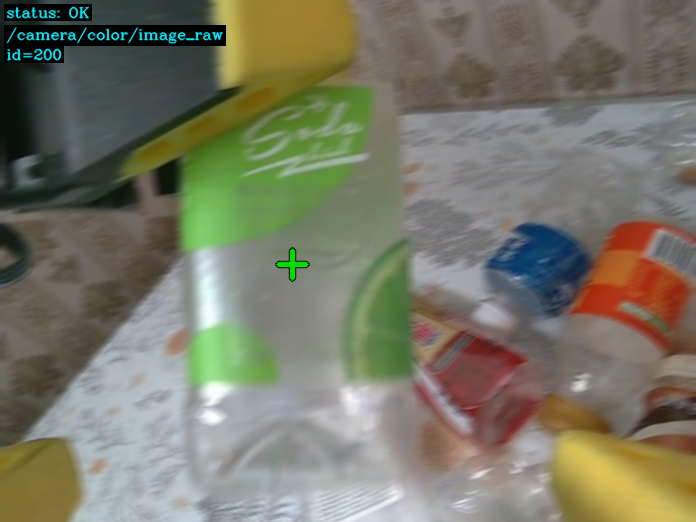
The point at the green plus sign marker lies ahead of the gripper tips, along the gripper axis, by 3.2 centimeters.
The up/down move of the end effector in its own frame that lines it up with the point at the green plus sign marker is 2.7 centimeters up.
